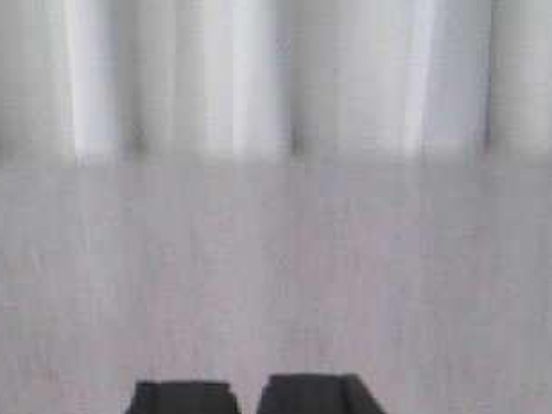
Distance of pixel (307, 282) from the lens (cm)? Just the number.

53.5

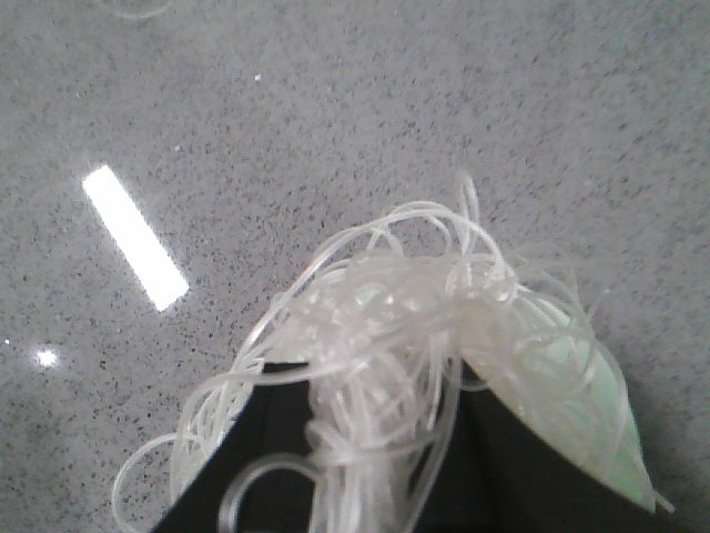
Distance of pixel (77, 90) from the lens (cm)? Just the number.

50.1

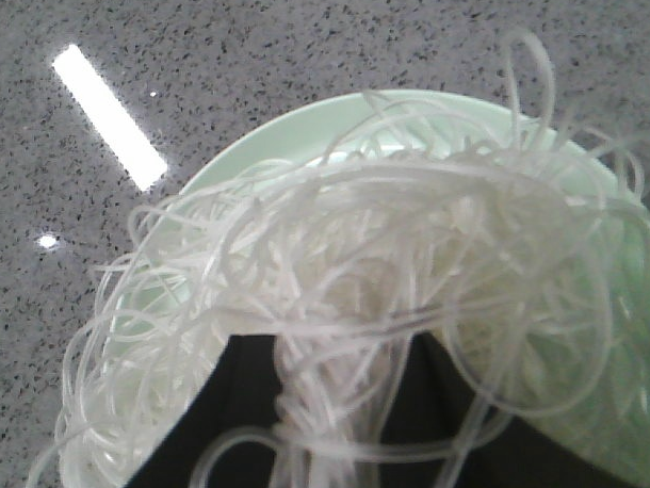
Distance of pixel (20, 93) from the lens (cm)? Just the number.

26.8

